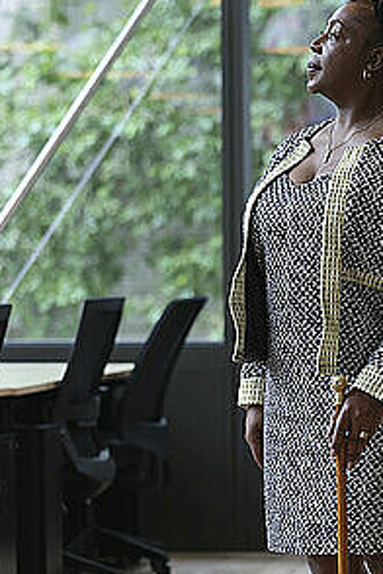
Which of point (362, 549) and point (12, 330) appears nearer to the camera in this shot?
point (362, 549)

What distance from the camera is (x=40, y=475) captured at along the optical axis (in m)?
9.65

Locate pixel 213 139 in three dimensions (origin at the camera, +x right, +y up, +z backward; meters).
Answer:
(0.10, 0.63, -12.37)

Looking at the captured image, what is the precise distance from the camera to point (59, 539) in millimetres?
9893

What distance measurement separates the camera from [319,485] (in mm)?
5744

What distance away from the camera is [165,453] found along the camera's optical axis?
11.0m

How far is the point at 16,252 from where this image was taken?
41.1ft

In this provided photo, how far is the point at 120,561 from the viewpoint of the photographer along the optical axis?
37.3 feet

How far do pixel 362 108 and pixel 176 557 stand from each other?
6.37 metres

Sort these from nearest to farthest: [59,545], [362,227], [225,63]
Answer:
1. [362,227]
2. [59,545]
3. [225,63]

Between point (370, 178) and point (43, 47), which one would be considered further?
point (43, 47)

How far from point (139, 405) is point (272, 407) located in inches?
196

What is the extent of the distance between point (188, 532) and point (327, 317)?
262 inches

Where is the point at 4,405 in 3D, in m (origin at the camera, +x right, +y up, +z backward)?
(-0.64, -0.41, -9.94)

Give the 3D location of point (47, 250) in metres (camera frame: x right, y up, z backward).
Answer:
(-0.62, 0.16, -12.52)

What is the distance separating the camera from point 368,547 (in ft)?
18.7

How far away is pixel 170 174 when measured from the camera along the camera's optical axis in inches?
489

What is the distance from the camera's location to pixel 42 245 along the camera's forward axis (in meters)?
12.5

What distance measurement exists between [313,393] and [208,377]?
6.53 meters

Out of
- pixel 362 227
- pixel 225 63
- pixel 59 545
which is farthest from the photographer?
pixel 225 63

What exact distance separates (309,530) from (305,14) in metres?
6.82

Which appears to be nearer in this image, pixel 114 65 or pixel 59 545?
pixel 59 545

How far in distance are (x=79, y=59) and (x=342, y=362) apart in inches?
273
